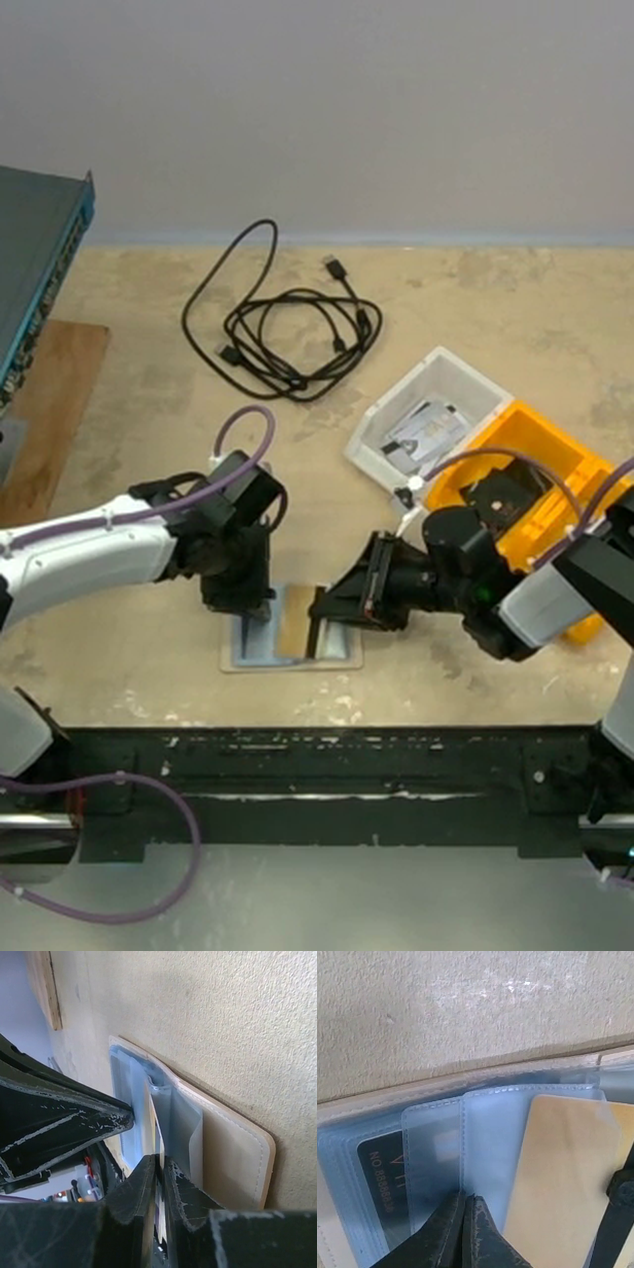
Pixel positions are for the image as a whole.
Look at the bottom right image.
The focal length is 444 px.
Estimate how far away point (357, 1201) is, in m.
0.147
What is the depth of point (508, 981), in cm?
12.3
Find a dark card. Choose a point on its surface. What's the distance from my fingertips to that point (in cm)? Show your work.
Where the fingertips would meet: pixel (464, 1202), depth ≈ 14.8 cm
Dark card: pixel (380, 1172), depth ≈ 14.2 cm
Ahead = object depth - fingertip depth = 14.2 - 14.8 = -0.6 cm
Right of the fingertips ≈ -2.7 cm
Down from the fingertips ≈ -1.0 cm
Total distance = √(ahead² + right² + down²) = √((-0.6)² + (-2.7)² + (-1.0)²) = 2.9 cm
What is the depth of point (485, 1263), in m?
0.086
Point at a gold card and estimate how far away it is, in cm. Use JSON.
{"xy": [560, 1177], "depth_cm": 15.3}
